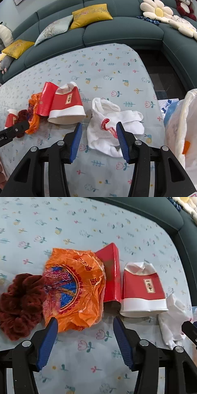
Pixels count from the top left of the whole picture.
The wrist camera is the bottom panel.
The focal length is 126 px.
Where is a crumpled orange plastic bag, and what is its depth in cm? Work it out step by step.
Pixel: (74, 288)
Opposite edges: (69, 329), (76, 250)
Apparent size = sqrt((76 - 69)^2 + (329 - 250)^2) = 79 px
True size: about 10.5 cm
Depth = focal length * true size / apparent size = 126 * 10.5 / 79 = 16.7 cm
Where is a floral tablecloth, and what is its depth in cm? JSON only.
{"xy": [48, 220], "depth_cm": 23.0}
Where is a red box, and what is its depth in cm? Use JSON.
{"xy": [111, 271], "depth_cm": 16.2}
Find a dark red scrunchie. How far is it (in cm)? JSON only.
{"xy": [21, 304], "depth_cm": 14.1}
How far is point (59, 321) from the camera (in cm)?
14.9
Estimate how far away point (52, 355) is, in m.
0.143
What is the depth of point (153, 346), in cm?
6.8
